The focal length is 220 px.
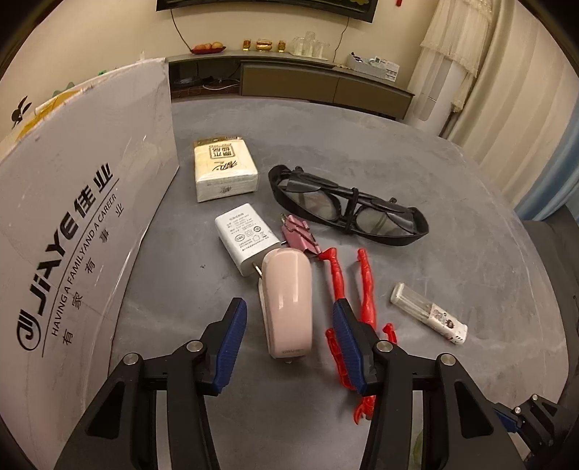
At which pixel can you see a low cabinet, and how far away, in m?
(326, 82), 1.123 m

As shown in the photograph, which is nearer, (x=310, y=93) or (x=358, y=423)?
(x=358, y=423)

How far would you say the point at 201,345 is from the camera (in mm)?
72

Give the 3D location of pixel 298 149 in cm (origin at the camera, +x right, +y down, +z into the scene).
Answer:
(1.2, -10.5, 26.3)

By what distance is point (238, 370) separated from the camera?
11.1cm

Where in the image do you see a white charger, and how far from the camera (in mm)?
[244, 235], 144 mm

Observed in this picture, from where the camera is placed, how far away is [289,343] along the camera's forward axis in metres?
0.101

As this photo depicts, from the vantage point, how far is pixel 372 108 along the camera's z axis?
1294 mm

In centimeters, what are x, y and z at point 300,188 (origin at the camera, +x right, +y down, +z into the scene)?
(0.9, -3.7, 17.5)

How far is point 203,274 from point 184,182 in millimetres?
106

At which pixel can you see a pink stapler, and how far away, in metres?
(287, 290), 0.107 metres

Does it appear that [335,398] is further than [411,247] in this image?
No

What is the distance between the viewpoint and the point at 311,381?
113 millimetres

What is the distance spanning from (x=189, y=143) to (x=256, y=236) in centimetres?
18.9

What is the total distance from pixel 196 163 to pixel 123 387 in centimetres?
18.0

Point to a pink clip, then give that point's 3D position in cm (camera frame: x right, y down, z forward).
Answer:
(298, 235), at (0.7, 0.0, 16.1)

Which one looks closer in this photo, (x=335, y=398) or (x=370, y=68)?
(x=335, y=398)

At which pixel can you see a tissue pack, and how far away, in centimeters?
[224, 169], 17.8 centimeters

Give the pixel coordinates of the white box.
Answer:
(78, 217)

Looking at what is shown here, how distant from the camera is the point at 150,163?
0.146 m

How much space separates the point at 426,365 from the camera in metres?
0.062

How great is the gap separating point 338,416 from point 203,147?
24.6 centimetres

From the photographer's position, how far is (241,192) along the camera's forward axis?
0.194 m
